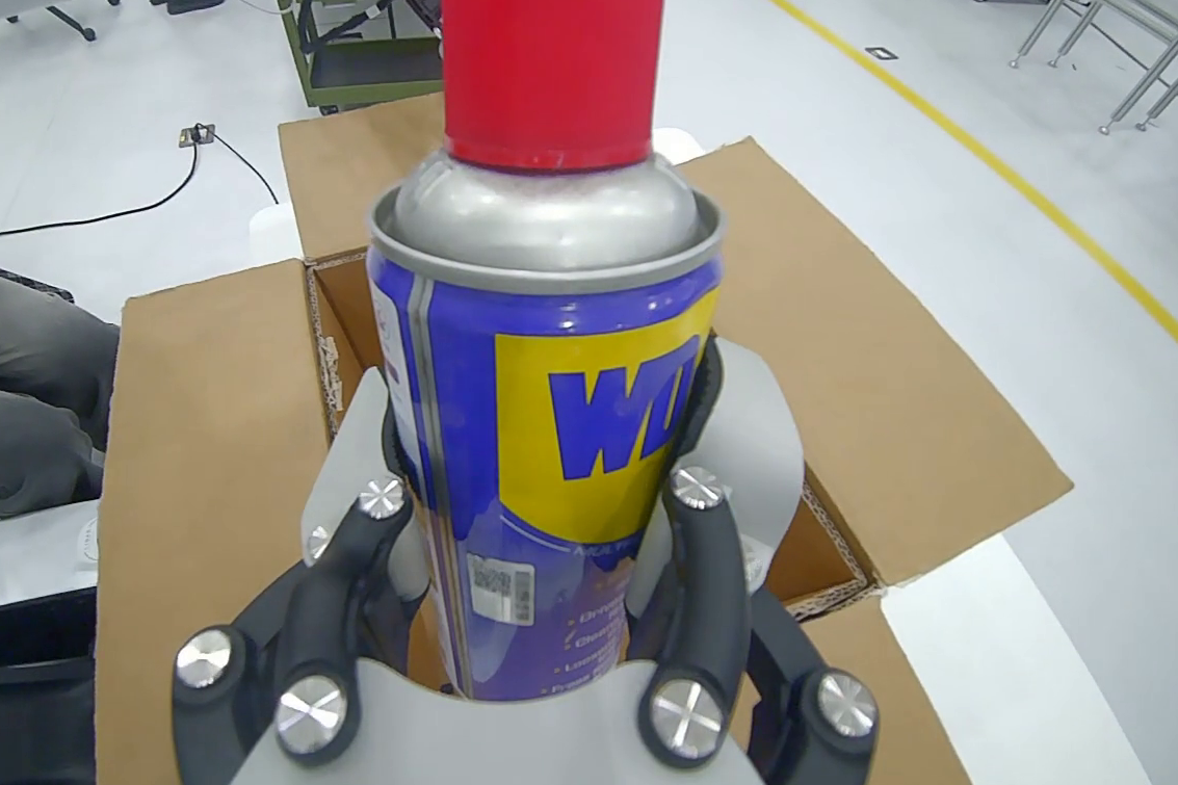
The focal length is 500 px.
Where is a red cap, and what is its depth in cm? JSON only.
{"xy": [553, 25], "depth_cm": 6.4}
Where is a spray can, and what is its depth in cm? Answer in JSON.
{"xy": [544, 268], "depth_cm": 7.0}
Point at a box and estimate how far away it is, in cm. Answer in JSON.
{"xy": [239, 375], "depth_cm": 28.6}
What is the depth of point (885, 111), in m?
1.962
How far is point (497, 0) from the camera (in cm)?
6.4
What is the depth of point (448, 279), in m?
0.071
